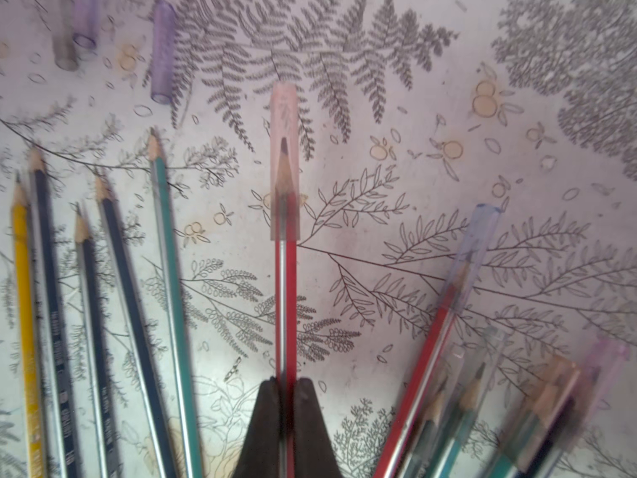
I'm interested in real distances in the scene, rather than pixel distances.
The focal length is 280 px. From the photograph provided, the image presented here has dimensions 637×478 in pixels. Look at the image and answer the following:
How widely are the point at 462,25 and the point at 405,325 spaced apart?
0.14 meters

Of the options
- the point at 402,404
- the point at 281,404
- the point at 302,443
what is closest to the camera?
the point at 302,443

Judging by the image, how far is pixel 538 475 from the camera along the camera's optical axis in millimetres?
130

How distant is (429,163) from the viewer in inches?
5.60

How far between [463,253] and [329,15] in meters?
0.13

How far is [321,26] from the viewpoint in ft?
0.48

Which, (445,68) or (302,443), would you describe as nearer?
(302,443)

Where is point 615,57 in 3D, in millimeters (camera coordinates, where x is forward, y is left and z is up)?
(148, -135, 78)

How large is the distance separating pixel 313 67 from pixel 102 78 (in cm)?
11.4

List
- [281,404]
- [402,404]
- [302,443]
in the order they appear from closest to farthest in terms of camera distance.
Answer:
[302,443] → [281,404] → [402,404]

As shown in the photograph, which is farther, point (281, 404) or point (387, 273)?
point (387, 273)

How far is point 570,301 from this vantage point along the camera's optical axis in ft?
0.46

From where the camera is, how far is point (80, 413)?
0.13 meters

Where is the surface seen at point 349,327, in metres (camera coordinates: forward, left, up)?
(0.137, -0.014, -0.039)

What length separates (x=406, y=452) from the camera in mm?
132

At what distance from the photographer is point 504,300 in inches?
5.49

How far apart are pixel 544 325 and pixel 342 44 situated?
0.15m

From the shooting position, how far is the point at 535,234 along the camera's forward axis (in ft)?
0.46

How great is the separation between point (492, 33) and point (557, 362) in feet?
0.47

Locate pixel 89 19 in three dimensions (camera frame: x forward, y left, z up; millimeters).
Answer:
(139, 124, 111)

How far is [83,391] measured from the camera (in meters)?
0.13

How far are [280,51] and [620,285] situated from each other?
186mm
